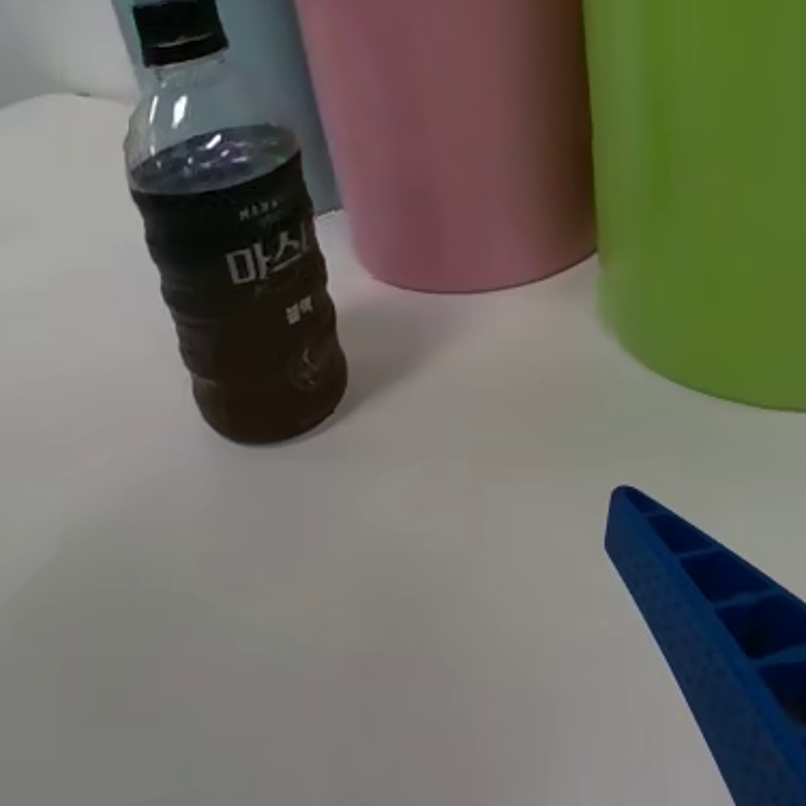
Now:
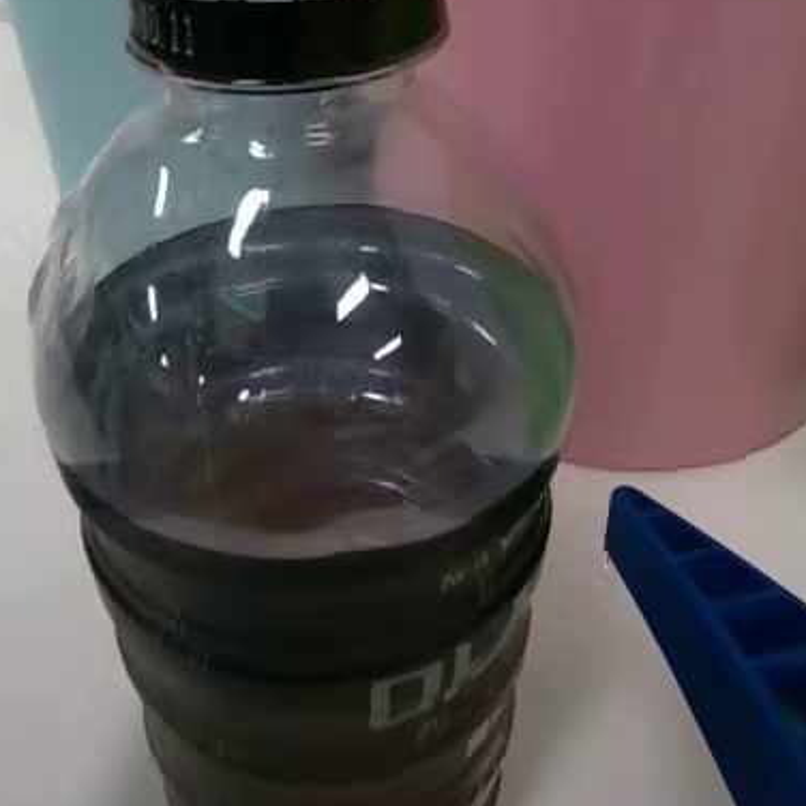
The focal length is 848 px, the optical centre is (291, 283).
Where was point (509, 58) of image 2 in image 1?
[344, 74]
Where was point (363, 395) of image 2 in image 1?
[211, 155]
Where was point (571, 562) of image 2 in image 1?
[412, 329]
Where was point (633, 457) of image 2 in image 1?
[457, 283]
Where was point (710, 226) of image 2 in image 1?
[449, 143]
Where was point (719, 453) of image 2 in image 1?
[505, 278]
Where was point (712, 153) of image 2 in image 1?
[436, 106]
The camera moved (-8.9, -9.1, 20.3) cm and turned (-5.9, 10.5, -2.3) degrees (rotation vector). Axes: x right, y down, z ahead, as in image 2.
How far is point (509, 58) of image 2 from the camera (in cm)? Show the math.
In image 1: (344, 74)
Lens distortion: small
Without the rotation = (344, 74) rotated by (5.9, -10.5, 2.3) degrees = (198, -24)
Disparity in x = 198 − 509 = -311 px
Pixels from centre = 198 − 291 = -93 px
Depth = (focal length × move right − pixels from centre × move ahead) ÷ disparity = (848 × (-8.9) − (-93) × 20.3) ÷ (-311) = (-7547.2 − (-1887.9)) ÷ (-311) = -5659.3 ÷ (-311) = 18.2 cm
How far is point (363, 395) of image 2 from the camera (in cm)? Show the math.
In image 1: (211, 155)
Lens distortion: small
Without the rotation = (211, 155) rotated by (5.9, -10.5, 2.3) degrees = (53, 51)
Disparity in y = 51 − 395 = -344 px
Pixels from centre = 51 − 283 = -232 px
Depth = (focal length × move down − pixels from centre × move ahead) ÷ disparity = (848 × (-9.1) − (-232) × 20.3) ÷ (-344) = (-7716.8 − (-4709.6)) ÷ (-344) = -3007.2 ÷ (-344) = 8.7 cm
